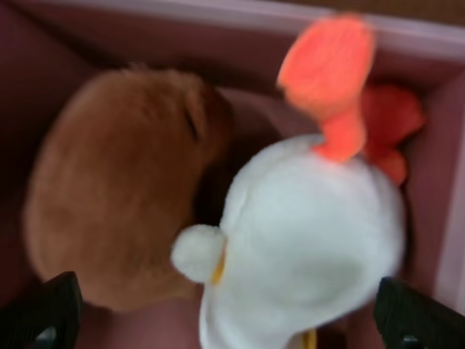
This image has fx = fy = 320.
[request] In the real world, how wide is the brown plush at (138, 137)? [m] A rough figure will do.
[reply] 0.06
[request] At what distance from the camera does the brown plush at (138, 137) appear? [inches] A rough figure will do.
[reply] 4
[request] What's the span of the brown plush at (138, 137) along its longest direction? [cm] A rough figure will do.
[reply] 9
